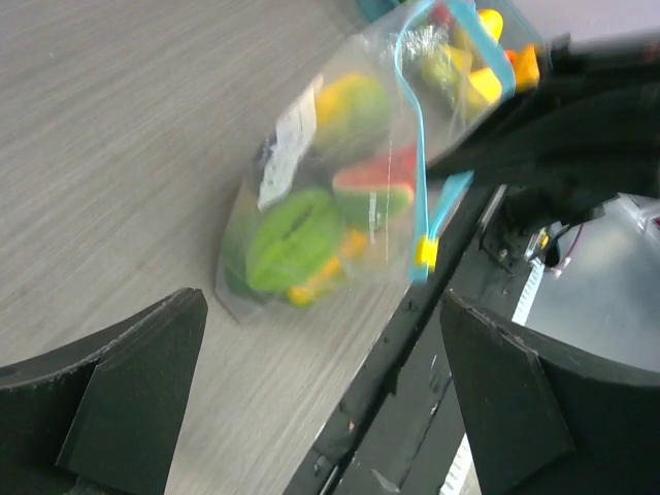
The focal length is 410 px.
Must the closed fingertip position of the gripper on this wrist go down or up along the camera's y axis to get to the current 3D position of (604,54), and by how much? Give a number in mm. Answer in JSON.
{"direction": "up", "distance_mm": 109}

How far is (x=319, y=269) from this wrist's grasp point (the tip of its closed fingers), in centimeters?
16.0

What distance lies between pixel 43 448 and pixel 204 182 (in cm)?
37.7

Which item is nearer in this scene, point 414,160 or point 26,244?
point 414,160

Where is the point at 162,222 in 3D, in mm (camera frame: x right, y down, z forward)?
(-161, -26, 385)

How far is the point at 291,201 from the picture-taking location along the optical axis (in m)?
0.300

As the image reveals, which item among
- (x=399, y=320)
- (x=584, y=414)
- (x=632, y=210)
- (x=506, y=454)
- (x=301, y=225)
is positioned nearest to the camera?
(x=584, y=414)

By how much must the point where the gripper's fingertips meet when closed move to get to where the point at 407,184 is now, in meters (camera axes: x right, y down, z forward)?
(0.046, -0.054, 0.074)

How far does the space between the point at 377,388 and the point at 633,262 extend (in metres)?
0.585

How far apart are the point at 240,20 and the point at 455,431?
0.557 metres

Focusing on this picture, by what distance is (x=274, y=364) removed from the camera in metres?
0.388

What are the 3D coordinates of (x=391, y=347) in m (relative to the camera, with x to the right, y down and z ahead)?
(0.070, 0.112, 0.468)

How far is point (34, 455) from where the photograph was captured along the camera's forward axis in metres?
0.063

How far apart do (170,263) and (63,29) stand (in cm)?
26.5

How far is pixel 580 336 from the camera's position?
0.595m

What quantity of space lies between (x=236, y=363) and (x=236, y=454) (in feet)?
0.251

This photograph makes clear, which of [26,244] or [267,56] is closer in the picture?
[26,244]

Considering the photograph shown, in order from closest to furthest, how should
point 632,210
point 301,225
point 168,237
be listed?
point 301,225
point 168,237
point 632,210

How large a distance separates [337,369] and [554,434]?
0.352 meters

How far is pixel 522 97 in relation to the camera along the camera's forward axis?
0.751ft

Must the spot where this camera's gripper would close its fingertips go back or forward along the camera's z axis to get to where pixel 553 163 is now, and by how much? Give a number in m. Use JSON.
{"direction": "forward", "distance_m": 0.052}

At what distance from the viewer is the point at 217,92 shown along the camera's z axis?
0.459 meters

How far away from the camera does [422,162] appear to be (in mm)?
216

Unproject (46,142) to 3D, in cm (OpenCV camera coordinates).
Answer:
(-25.7, -9.7, 36.3)

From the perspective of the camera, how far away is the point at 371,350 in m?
0.455

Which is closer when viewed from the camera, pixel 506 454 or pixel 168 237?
pixel 506 454

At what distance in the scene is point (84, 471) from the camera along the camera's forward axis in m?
0.075
